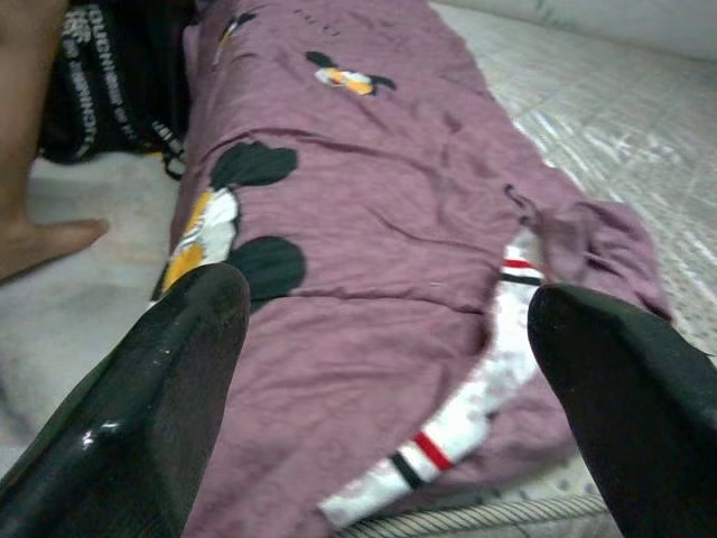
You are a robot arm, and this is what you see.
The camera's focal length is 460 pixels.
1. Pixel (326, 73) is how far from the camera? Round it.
Around 67 centimeters
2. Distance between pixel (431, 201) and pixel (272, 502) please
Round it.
Around 34 centimeters
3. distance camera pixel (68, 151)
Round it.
Around 102 centimeters
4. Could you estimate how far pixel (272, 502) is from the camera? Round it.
Around 22 centimeters
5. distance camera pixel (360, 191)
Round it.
Around 46 centimeters
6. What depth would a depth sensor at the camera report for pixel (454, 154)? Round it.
Around 56 centimeters
